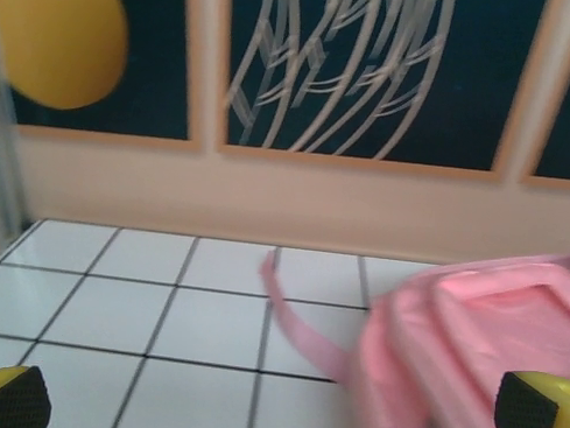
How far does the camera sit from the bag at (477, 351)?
Approximately 291 mm.
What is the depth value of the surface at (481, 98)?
Approximately 498 mm.
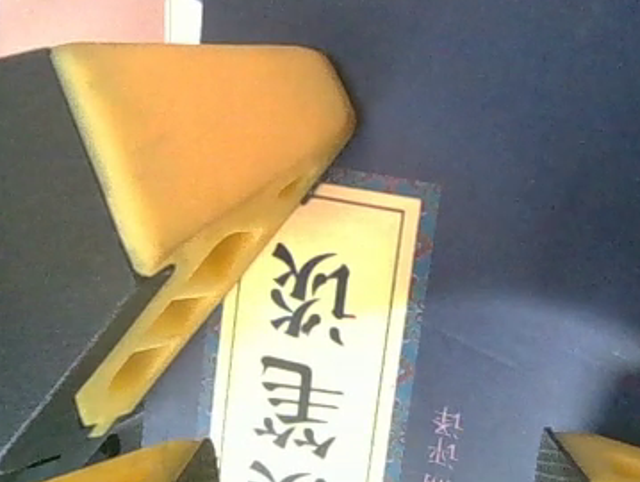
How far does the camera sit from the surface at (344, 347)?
Approximately 108 mm.
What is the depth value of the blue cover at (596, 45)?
Approximately 83 mm.
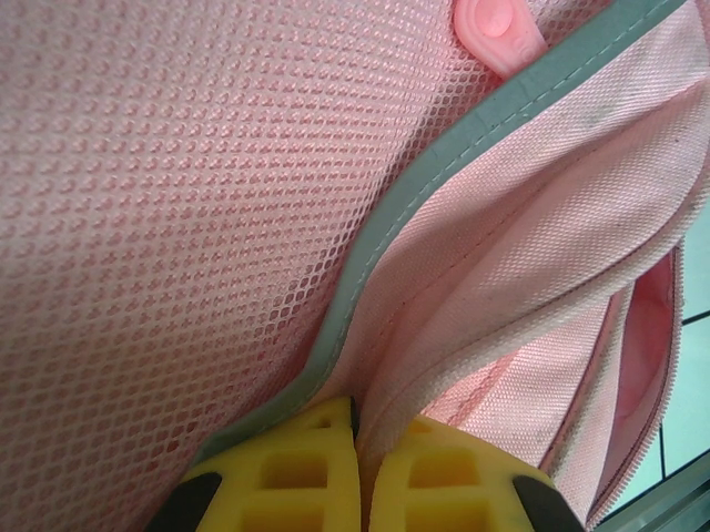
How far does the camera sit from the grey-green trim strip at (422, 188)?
Approximately 89 mm.
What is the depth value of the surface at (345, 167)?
Approximately 88 mm.
